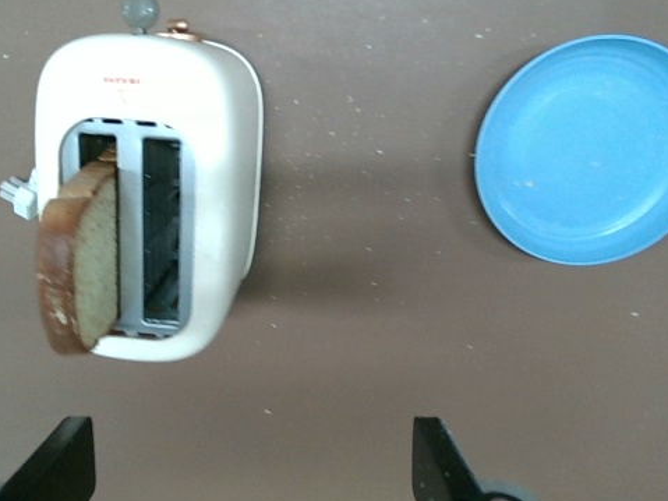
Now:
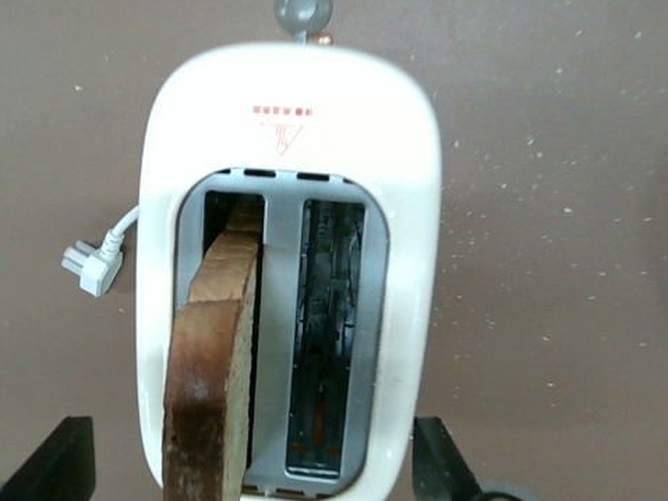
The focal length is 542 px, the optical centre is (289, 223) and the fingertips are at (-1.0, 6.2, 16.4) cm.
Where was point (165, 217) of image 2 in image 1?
[52, 151]
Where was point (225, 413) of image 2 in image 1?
[74, 258]
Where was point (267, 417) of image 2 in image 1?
[129, 285]
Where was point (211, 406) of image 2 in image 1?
[63, 252]
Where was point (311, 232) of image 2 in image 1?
[151, 161]
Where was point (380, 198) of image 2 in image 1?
[187, 137]
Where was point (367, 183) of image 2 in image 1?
[179, 127]
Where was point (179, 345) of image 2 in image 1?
[45, 219]
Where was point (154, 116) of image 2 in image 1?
[41, 83]
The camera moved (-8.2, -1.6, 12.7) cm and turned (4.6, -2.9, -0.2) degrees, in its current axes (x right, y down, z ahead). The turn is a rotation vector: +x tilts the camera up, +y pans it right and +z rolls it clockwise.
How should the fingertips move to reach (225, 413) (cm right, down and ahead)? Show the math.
In image 1: (74, 258)
Lens distortion: small
Corrected for the turn = (74, 258) rotated by (-4.6, 2.9, 0.2) degrees = (103, 300)
Disparity in x = 103 - 225 = -122 px
Pixels from centre = 103 - 289 = -186 px
Depth = (focal length * move right - pixels from centre * move ahead) / disparity = (542 * (-8.2) - (-186) * 12.7) / (-122) = (-4444.4 - (-2362.2)) / (-122) = -2082.2 / (-122) = 17.1 cm
Right of the camera = (x - centre x) * depth / focal length = (225 - 289) * 17.1 / 542 = -2.0 cm
Down from the camera = (y - centre y) * depth / focal length = (413 - 223) * 17.1 / 542 = 6.0 cm
From the fingertips = (right, down, depth) - fingertips = (-2.0, 6.0, 17.1) - (-1.0, 6.2, 16.4) = (-1.0, -0.2, 0.7) cm
Is that point where the fingertips would close? maybe
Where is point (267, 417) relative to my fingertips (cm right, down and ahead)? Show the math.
In image 1: (129, 285)
Lens distortion: small
Corrected for the turn = (129, 285) rotated by (-4.6, 2.9, 0.2) degrees = (156, 328)
Disparity in x = 156 - 267 = -111 px
Pixels from centre = 156 - 289 = -133 px
Depth = (focal length * move right - pixels from centre * move ahead) / disparity = (542 * (-8.2) - (-133) * 12.7) / (-111) = (-4444.4 - (-1689.1)) / (-111) = -2755.3 / (-111) = 24.8 cm
Right of the camera = (x - centre x) * depth / focal length = (267 - 289) * 24.8 / 542 = -1.0 cm
Down from the camera = (y - centre y) * depth / focal length = (417 - 223) * 24.8 / 542 = 8.9 cm
From the fingertips = (right, down, depth) - fingertips = (-1.0, 8.9, 24.8) - (-1.0, 6.2, 16.4) = (0.0, 2.7, 8.4) cm
Is that point where the fingertips would close? no
